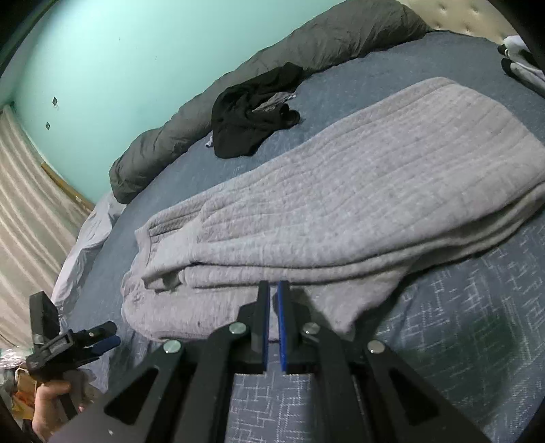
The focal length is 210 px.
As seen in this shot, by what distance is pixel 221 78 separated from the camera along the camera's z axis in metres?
0.73

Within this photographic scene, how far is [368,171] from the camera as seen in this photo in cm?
14.4

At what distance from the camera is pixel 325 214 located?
0.14 meters

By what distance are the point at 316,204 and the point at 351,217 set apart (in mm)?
38

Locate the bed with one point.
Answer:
[477, 323]

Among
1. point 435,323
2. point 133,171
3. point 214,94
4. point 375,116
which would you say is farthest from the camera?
point 133,171

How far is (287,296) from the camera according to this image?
104mm

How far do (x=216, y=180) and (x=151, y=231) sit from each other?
163 mm

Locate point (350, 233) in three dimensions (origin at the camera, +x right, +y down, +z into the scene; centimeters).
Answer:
(4.6, 0.0, 11.6)

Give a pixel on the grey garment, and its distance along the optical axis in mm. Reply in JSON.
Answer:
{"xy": [358, 190], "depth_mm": 140}

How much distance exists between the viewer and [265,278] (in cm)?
13.6

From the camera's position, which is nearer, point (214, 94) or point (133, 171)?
point (214, 94)

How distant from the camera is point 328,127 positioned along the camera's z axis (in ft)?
0.63

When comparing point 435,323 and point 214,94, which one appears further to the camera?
point 214,94

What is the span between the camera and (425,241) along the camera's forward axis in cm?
9.2

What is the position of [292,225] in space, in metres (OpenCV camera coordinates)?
(0.016, -0.006, 0.157)

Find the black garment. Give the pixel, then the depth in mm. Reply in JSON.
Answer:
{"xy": [252, 112], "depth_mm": 462}

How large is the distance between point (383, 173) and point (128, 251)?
59.3 cm

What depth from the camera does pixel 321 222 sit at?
142 millimetres

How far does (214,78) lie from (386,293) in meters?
1.18
